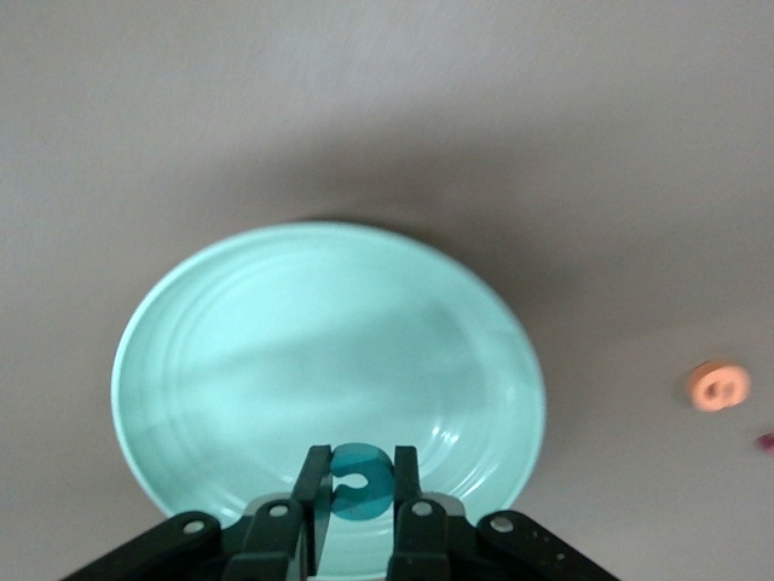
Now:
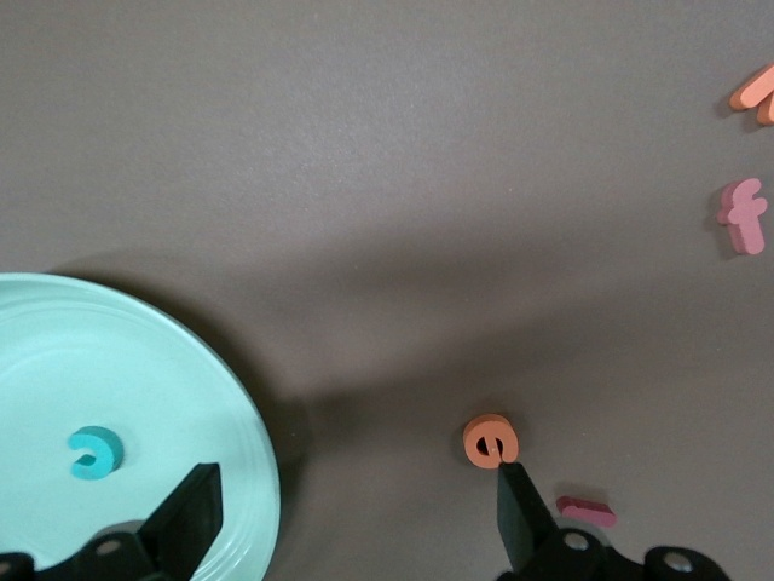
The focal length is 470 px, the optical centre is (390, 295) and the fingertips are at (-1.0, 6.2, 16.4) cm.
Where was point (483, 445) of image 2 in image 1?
[710, 391]
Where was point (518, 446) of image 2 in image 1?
[745, 390]
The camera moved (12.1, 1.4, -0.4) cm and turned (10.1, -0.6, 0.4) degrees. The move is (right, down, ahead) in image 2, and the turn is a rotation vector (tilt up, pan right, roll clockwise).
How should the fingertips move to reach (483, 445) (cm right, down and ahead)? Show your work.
Match in image 1: (710, 391)
Lens distortion: small
Without the rotation = (710, 391) rotated by (-10.1, 0.6, -0.4) degrees = (736, 480)
Parallax in x = 736 - 483 = 253 px
Pixels from centre = 736 - 390 = 346 px
Depth = (focal length · move right - pixels from centre · move ahead) / parallax = (470 · 12.1 - 346 · (-0.4)) / 253 = (5687 - (-138.4)) / 253 = 5825.4 / 253 = 23.0 cm
Right of the camera = (x - centre x) · depth / focal length = (483 - 390) · 23.0 / 470 = 4.6 cm
Down from the camera = (y - centre y) · depth / focal length = (445 - 295) · 23.0 / 470 = 7.3 cm
From the fingertips = (right, down, depth) - fingertips = (4.6, 7.3, 23.0) - (-1.0, 6.2, 16.4) = (5.6, 1.1, 6.6) cm
Between the fingers? no
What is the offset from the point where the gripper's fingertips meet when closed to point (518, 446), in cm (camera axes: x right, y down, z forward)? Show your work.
Match in image 1: (745, 390)
Lens distortion: small
Without the rotation = (745, 390) rotated by (-10.1, 0.6, -0.4) degrees = (773, 479)
Parallax in x = 773 - 518 = 255 px
Pixels from centre = 773 - 390 = 383 px
Depth = (focal length · move right - pixels from centre · move ahead) / parallax = (470 · 12.1 - 383 · (-0.4)) / 255 = (5687 - (-153.2)) / 255 = 5840.2 / 255 = 22.9 cm
Right of the camera = (x - centre x) · depth / focal length = (518 - 390) · 22.9 / 470 = 6.2 cm
Down from the camera = (y - centre y) · depth / focal length = (446 - 295) · 22.9 / 470 = 7.4 cm
From the fingertips = (right, down, depth) - fingertips = (6.2, 7.4, 22.9) - (-1.0, 6.2, 16.4) = (7.2, 1.2, 6.5) cm
Between the fingers? no
